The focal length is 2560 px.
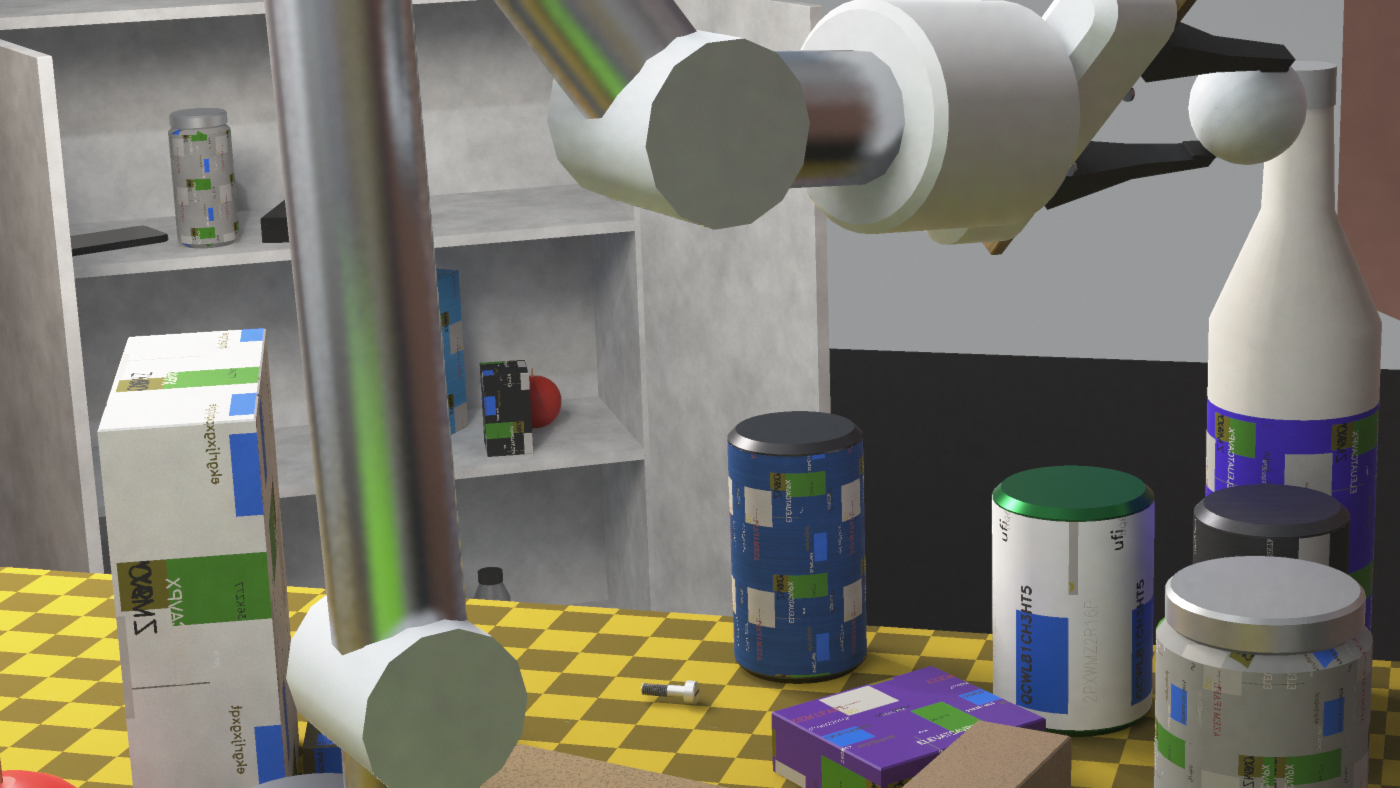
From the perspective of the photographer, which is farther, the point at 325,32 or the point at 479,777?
the point at 479,777

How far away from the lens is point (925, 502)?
456.9 cm

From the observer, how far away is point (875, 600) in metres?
4.08

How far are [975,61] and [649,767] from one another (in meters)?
0.50

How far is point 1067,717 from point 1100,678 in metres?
0.02

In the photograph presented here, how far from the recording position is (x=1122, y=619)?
116.0cm

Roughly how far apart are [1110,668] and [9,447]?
1.77m

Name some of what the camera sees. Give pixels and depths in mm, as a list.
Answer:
- can [797, 546]: 1226 mm
- jar [1262, 677]: 967 mm

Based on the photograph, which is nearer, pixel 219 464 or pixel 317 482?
pixel 317 482

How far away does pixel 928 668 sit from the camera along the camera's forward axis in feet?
3.88

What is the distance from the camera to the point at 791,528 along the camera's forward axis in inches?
48.18

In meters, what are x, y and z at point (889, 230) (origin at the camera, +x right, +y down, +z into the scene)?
(0.056, -0.049, 0.762)

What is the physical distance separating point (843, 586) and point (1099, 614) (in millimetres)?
139

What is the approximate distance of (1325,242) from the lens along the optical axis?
1.12 meters

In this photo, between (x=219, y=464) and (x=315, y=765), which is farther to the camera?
(x=315, y=765)

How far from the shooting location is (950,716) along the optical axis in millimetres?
1127

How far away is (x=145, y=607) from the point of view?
1017 millimetres

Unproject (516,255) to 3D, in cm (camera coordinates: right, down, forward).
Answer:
(-22.6, -17.0, 314.9)
